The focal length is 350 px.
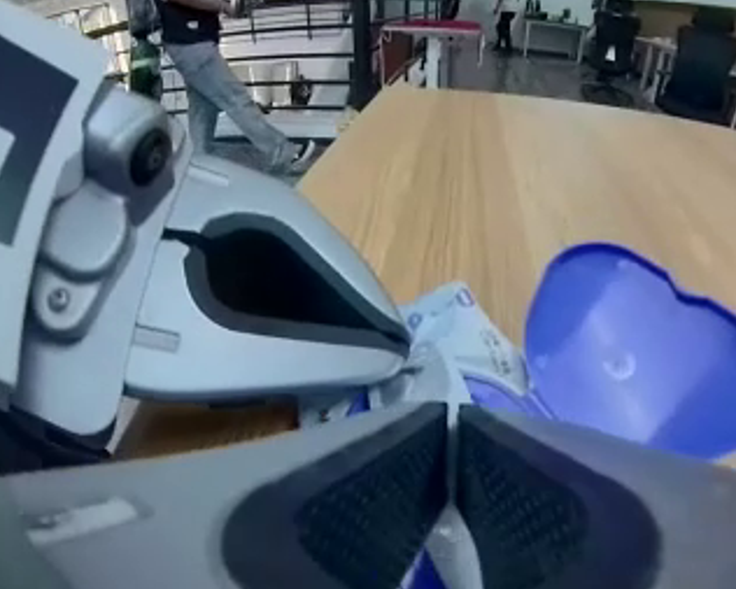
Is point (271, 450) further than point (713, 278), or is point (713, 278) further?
point (713, 278)

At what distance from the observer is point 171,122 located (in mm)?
100

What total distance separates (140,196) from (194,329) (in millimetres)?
43

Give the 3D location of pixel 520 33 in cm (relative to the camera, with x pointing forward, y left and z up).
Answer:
(401.7, -215.7, 393.1)

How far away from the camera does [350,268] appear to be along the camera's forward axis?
0.146 metres

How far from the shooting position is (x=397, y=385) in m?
0.146

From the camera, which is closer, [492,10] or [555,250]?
[555,250]

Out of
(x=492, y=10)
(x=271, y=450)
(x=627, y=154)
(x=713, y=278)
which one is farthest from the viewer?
(x=492, y=10)

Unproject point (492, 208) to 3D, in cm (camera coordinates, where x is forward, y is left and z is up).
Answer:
(27.2, -10.3, 7.1)

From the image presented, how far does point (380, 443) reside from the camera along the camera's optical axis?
8.8cm

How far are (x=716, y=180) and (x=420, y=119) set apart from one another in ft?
1.326

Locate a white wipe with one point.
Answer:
(448, 527)

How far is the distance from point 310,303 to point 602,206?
267 mm

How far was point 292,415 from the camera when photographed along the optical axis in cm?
17.6

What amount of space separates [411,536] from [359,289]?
0.088 m

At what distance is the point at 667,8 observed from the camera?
2.482 metres

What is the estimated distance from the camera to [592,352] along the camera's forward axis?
0.419ft

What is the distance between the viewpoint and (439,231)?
25.7 cm
